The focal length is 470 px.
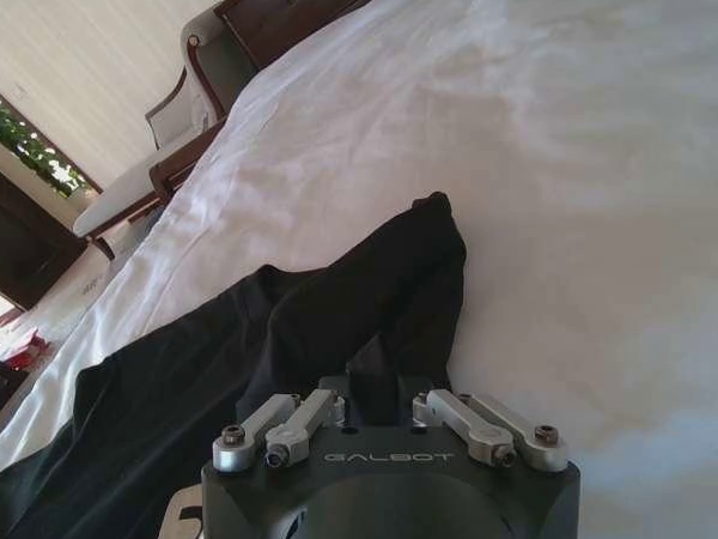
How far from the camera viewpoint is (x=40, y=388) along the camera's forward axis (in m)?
0.575

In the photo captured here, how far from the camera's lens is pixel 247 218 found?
558mm

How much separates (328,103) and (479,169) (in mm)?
429

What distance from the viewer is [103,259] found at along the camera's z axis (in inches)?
152.00

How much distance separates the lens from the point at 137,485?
292 millimetres

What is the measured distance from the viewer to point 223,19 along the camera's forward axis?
270.3 cm

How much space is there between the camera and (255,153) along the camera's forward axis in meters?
0.741

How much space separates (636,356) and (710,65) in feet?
0.751

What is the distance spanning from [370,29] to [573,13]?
21.29 inches

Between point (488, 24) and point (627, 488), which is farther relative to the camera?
point (488, 24)

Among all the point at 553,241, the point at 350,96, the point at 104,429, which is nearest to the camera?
the point at 553,241

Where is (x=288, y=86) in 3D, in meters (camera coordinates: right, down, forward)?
(-0.145, -0.377, 0.971)

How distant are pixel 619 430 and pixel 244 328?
0.279 meters

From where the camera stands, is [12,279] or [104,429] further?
[12,279]

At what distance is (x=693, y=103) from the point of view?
29.3 cm

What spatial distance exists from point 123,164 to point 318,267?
13.698 ft

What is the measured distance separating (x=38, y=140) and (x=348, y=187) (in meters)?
4.528

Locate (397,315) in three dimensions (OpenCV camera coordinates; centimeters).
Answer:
(2.2, 2.7, 27.0)

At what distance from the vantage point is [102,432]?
14.67 inches

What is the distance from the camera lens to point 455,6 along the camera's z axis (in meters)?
0.696

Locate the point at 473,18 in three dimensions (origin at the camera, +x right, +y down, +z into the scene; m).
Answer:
(0.143, -0.315, 0.594)

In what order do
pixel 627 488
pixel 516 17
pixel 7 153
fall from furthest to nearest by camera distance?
pixel 7 153, pixel 516 17, pixel 627 488

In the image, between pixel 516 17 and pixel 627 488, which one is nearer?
pixel 627 488
